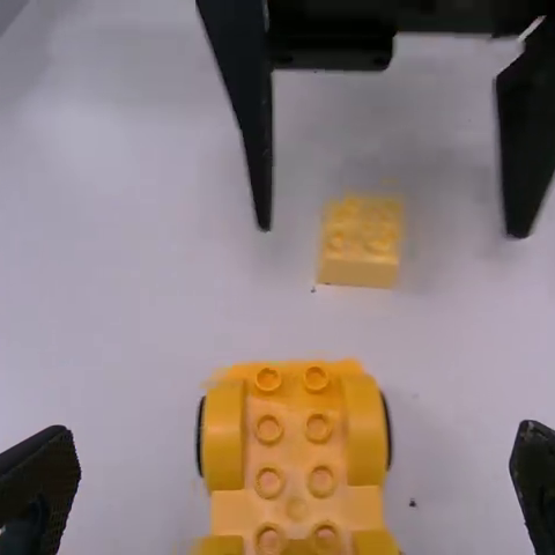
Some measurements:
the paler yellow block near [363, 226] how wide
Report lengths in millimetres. Roughly 32 millimeters.
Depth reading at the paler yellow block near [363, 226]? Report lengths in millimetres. 192 millimeters or so.
